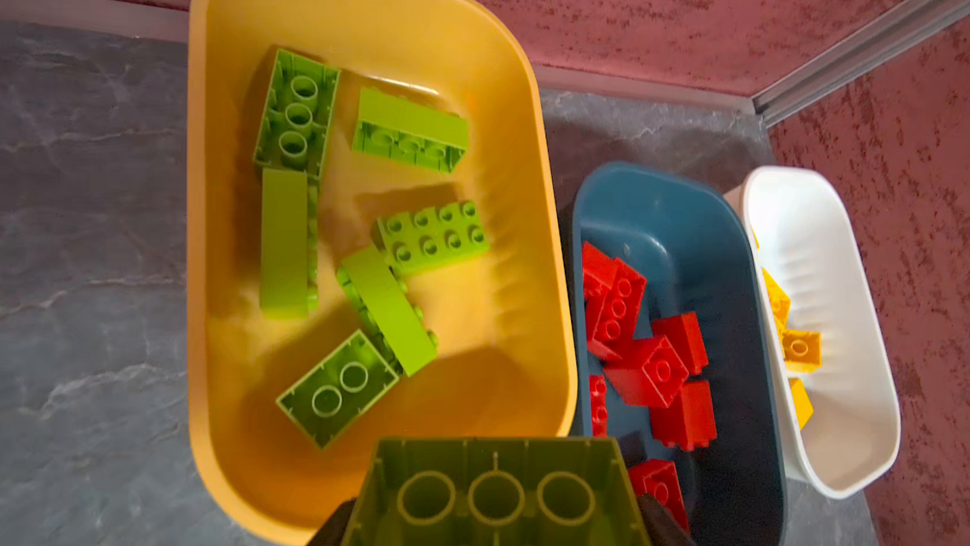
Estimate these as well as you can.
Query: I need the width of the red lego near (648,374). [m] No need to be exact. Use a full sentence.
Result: Edge to edge, the red lego near (648,374) spans 0.05 m.
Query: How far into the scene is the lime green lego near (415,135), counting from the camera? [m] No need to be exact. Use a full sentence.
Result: The camera sees the lime green lego near (415,135) at a depth of 0.22 m.
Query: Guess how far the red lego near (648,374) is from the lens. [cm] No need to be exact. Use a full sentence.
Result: In this image, the depth of the red lego near (648,374) is roughly 26 cm.
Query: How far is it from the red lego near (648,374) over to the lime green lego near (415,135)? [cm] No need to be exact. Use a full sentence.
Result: The 3D distance between the red lego near (648,374) and the lime green lego near (415,135) comes to 20 cm.
